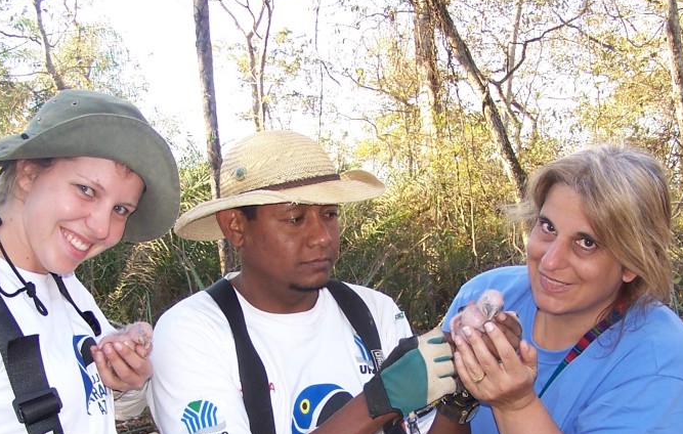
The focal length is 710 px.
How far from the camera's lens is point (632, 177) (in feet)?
7.04

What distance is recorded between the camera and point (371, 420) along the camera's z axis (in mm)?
1734

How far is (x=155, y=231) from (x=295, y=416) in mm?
789

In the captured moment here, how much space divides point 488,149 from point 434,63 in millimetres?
1490

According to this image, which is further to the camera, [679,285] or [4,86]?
[4,86]

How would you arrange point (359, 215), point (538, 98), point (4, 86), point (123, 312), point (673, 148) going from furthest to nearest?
point (4, 86), point (538, 98), point (673, 148), point (359, 215), point (123, 312)

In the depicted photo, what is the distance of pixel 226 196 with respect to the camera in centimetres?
237

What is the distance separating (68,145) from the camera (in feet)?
6.12

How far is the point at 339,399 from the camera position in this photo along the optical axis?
6.78 ft

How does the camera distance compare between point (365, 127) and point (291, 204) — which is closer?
point (291, 204)

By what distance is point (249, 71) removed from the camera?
2586cm

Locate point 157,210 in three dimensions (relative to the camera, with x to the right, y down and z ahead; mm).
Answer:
(-581, -21, 2239)

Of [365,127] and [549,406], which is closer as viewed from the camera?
[549,406]

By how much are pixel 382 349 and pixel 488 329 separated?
486mm

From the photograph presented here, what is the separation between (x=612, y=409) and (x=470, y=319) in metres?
0.45

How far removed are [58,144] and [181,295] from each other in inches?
210

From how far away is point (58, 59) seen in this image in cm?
3248

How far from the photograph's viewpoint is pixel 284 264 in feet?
7.22

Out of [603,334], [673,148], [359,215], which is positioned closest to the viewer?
[603,334]

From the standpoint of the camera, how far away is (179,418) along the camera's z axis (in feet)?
6.15

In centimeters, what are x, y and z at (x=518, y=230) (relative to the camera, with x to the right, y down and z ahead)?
(207, 17, 843)

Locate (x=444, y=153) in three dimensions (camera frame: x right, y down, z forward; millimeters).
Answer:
(1424, -877, 9982)

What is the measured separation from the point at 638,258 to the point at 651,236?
9cm
